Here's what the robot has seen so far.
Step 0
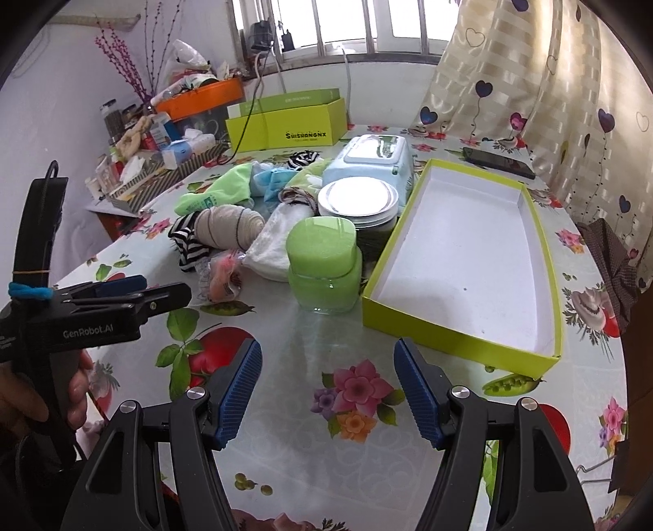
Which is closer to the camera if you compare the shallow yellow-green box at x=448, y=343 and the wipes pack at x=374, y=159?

shallow yellow-green box

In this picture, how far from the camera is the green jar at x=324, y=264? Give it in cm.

15.9

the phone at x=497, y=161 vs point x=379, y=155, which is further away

phone at x=497, y=161

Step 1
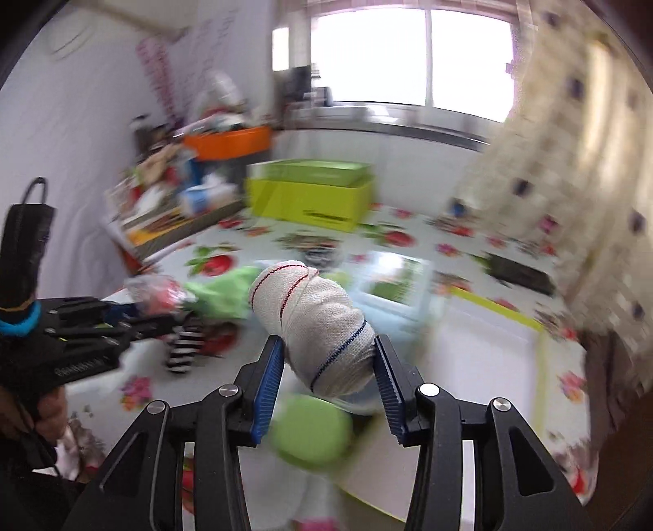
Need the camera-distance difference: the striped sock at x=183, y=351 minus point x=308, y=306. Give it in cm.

12.7

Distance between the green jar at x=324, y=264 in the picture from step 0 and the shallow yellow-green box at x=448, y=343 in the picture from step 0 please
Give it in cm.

9.8

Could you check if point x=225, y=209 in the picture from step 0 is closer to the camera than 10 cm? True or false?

False.

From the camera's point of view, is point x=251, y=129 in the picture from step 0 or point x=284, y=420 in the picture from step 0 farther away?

point x=251, y=129 in the picture from step 0

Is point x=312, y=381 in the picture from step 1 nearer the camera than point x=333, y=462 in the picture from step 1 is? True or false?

True.

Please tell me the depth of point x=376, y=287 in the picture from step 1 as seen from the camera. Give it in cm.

26.4

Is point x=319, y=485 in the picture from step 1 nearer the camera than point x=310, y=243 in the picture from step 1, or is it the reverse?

point x=319, y=485 in the picture from step 1

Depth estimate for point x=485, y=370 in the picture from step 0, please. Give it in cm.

14.5

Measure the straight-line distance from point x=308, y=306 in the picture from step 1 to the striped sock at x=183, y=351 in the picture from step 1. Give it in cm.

21.2

